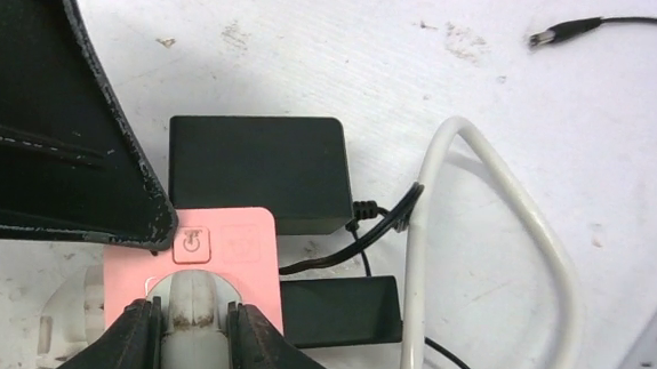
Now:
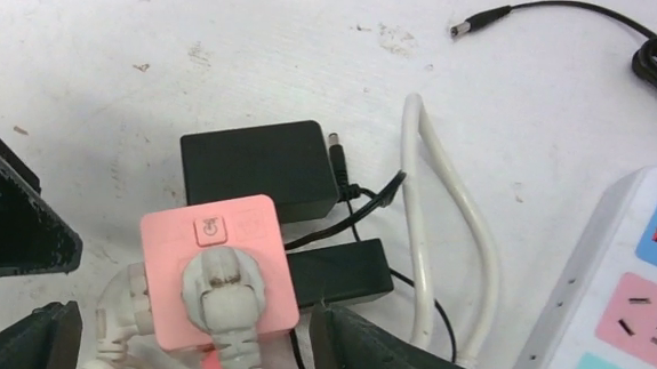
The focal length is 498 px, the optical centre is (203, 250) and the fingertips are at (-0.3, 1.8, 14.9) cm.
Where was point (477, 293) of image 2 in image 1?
[540, 346]
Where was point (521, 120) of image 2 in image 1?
[604, 151]
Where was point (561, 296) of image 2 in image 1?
[648, 355]
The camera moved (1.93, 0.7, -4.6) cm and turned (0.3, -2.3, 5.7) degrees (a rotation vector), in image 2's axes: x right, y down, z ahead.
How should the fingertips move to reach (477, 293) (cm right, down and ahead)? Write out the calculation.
In image 1: (540, 346)
Lens distortion: small
Without the rotation = (540, 346) rotated by (-0.3, 2.3, -5.7) degrees = (579, 316)
Parallax in x = 579 - 477 = 102 px
Pixels from centre = 579 - 203 = 376 px
Depth = (focal length * move right - pixels from centre * move ahead) / parallax = (498 * 1.93 - 376 * (-4.6)) / 102 = (961.14 - (-1729.6)) / 102 = 2690.74 / 102 = 26.4 cm
Right of the camera ~ 14.7 cm
Down from the camera ~ 2.3 cm
Offset = (right, down, depth) - fingertips = (14.7, 2.3, 26.4) - (-0.3, 1.8, 14.9) = (15.0, 0.5, 11.5) cm
Is that point where the fingertips would close? no
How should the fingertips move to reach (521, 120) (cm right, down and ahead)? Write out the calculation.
In image 1: (604, 151)
Lens distortion: small
Without the rotation = (604, 151) rotated by (-0.3, 2.3, -5.7) degrees = (625, 109)
Parallax in x = 625 - 521 = 104 px
Pixels from centre = 625 - 203 = 422 px
Depth = (focal length * move right - pixels from centre * move ahead) / parallax = (498 * 1.93 - 422 * (-4.6)) / 104 = (961.14 - (-1941.2)) / 104 = 2902.34 / 104 = 27.9 cm
Right of the camera ~ 18.1 cm
Down from the camera ~ -7.4 cm
Offset = (right, down, depth) - fingertips = (18.1, -7.4, 27.9) - (-0.3, 1.8, 14.9) = (18.4, -9.2, 13.0) cm
Is that point where the fingertips would close? no
